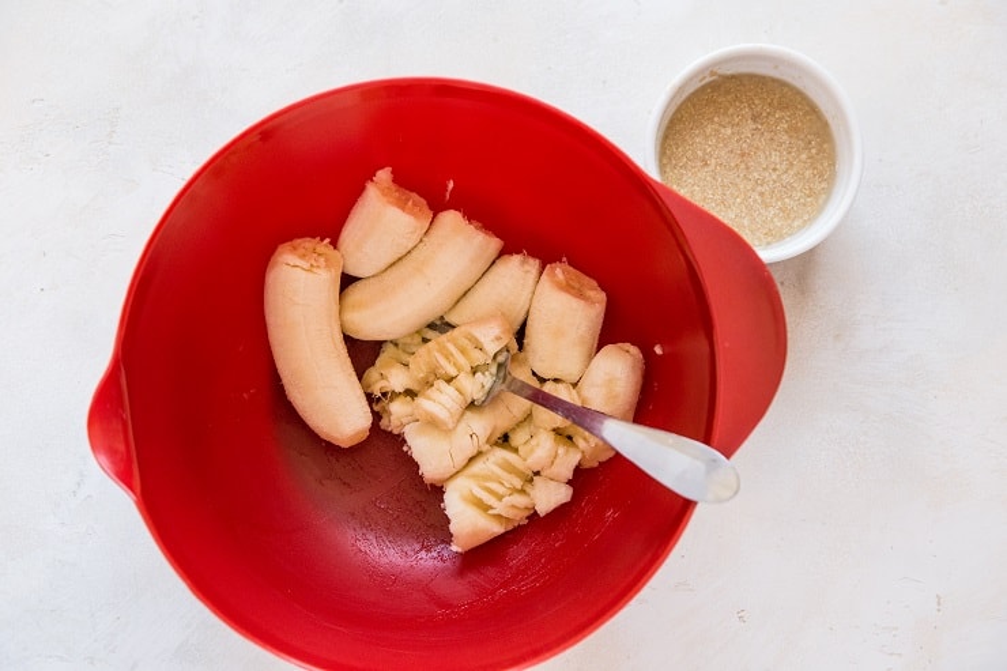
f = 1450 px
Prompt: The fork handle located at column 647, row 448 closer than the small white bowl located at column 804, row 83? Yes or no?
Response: Yes

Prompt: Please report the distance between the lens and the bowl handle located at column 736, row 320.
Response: Around 60.5 cm

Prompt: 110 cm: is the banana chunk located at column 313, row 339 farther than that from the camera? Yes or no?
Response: No

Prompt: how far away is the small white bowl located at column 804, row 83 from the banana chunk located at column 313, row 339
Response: Around 25.6 cm

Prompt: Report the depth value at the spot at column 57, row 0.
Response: Around 70.1 cm

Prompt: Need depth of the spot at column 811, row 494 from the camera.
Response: Around 69.6 cm

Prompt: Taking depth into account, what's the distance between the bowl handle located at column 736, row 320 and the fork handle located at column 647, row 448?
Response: Around 6.8 cm

